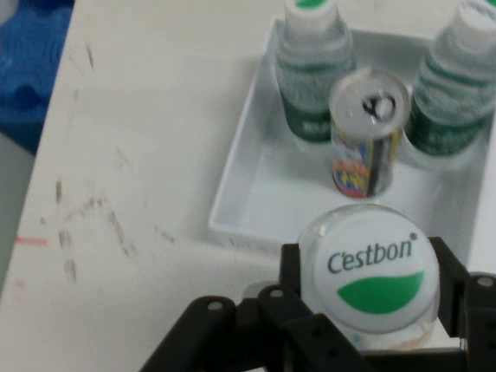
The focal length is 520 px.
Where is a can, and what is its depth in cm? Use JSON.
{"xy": [370, 99], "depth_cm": 34.2}
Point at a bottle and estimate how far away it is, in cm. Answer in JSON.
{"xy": [316, 47], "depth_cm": 33.3}
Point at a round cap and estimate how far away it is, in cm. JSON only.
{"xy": [305, 15], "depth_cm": 30.9}
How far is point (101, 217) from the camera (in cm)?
48.5
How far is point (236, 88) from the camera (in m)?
0.510
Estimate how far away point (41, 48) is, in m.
0.591
